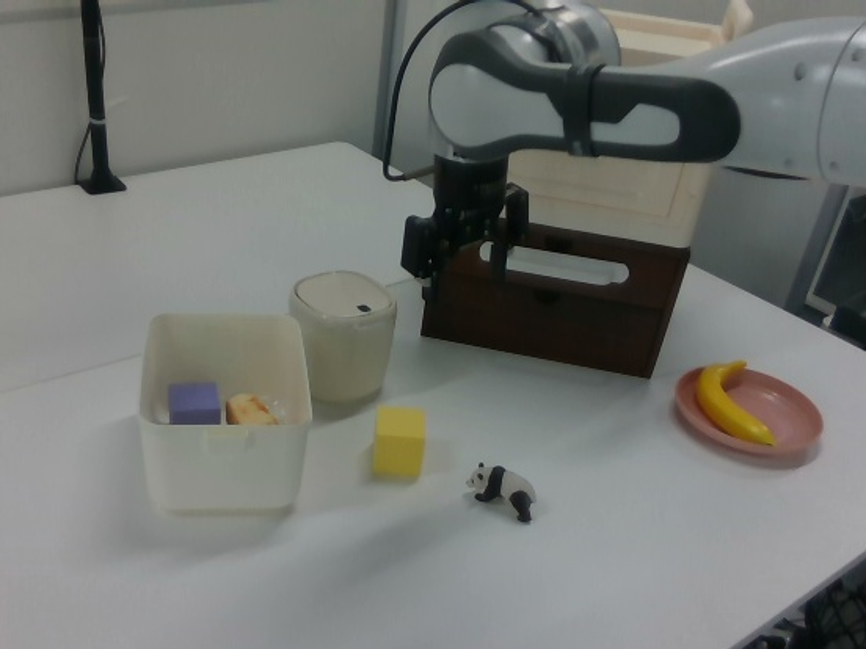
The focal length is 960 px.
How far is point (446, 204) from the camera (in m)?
0.951
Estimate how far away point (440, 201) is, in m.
0.956
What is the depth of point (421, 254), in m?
0.966
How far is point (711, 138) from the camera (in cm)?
65.1
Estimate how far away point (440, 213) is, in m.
0.965
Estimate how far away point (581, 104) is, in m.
0.694
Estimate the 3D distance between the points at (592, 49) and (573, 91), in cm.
11.2
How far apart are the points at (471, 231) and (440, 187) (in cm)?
5.9
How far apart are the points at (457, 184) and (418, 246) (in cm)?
7.4
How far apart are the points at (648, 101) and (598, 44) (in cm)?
14.8
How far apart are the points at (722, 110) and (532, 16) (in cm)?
20.9
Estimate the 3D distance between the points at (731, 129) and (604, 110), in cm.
8.8
